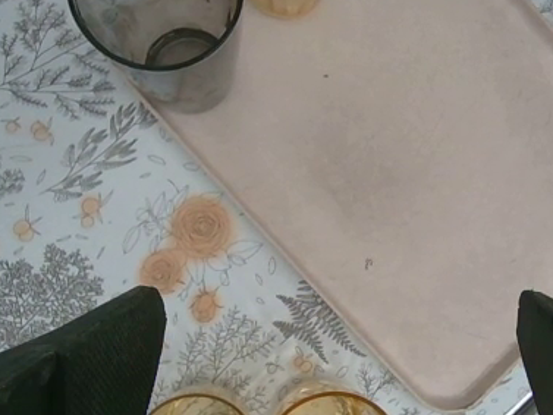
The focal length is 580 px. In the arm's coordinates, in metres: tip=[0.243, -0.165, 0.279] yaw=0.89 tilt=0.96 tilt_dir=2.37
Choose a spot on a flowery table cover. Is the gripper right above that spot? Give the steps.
Flowery table cover: pixel (31, 194)
Spot straight below the gripper: (294, 285)
Offset right in the image: about -0.182 m
Offset up in the image: about 0.063 m
Image right, in the arm's axes = (cos(yaw), sin(yaw)) = (cos(0.89), sin(0.89)) = (0.629, 0.777)
Image up, in the arm's axes = (-sin(yaw), cos(yaw)) = (-0.777, 0.629)
Move = offset right * image right + offset up * image up = -0.182 * (0.629, 0.777) + 0.063 * (-0.777, 0.629) = (-0.163, -0.102) m
Target = tip + move = (0.243, -0.165) + (-0.163, -0.102) = (0.080, -0.267) m
Distance to move = sqrt((-0.163)^2 + (-0.102)^2) = 0.192 m
Lined up (within 0.02 m)? 0.192 >= 0.02, so no
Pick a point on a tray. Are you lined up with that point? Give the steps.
Tray: pixel (412, 135)
Spot straight below the gripper: (294, 285)
Offset right in the image: about 0.088 m
Offset up in the image: about 0.111 m
Image right, in the arm's axes = (cos(yaw), sin(yaw)) = (cos(0.89), sin(0.89)) = (0.629, 0.777)
Image up, in the arm's axes = (-sin(yaw), cos(yaw)) = (-0.777, 0.629)
Move = offset right * image right + offset up * image up = 0.088 * (0.629, 0.777) + 0.111 * (-0.777, 0.629) = (-0.031, 0.138) m
Target = tip + move = (0.243, -0.165) + (-0.031, 0.138) = (0.212, -0.027) m
Distance to move = sqrt((-0.031)^2 + 0.138^2) = 0.141 m
Lined up (within 0.02 m)? 0.141 >= 0.02, so no
